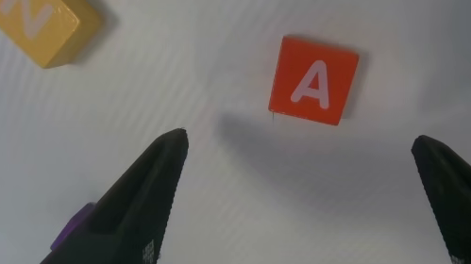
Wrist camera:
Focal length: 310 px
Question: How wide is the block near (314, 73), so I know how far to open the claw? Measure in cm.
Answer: 3.0 centimeters.

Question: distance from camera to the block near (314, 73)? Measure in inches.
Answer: 4.7 inches.

